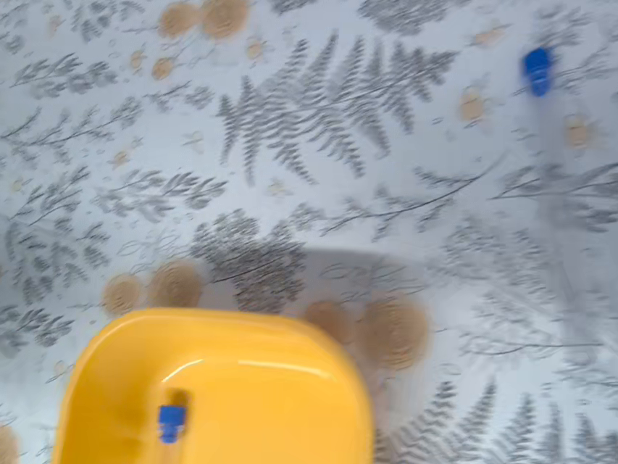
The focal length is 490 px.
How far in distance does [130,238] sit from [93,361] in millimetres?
111

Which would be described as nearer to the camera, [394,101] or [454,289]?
[454,289]

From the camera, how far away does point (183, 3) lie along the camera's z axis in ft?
1.289

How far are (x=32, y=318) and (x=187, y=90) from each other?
19.1cm

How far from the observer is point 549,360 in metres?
0.245

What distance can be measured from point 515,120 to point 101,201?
0.278 m

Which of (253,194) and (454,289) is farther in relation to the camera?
(253,194)

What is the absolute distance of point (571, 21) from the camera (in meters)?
0.302

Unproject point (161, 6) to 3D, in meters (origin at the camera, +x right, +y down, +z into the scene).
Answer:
(-0.115, -0.158, 0.399)

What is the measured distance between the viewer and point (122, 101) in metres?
0.380

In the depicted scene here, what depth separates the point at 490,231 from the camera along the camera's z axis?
27.5 centimetres

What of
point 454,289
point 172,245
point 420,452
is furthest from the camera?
point 172,245

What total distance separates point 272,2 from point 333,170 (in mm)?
133

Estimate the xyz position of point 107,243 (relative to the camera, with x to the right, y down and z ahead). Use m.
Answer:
(-0.144, 0.009, 0.345)

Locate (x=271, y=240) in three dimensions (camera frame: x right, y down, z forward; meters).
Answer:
(-0.024, 0.007, 0.310)

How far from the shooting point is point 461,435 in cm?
24.4

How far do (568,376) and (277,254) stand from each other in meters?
0.171

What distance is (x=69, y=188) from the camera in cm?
37.0

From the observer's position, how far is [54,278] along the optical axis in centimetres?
34.8

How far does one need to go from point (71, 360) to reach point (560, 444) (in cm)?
30.3

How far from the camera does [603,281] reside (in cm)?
25.1

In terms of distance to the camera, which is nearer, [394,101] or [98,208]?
[394,101]

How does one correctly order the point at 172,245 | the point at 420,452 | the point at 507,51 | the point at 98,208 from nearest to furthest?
the point at 420,452 → the point at 507,51 → the point at 172,245 → the point at 98,208
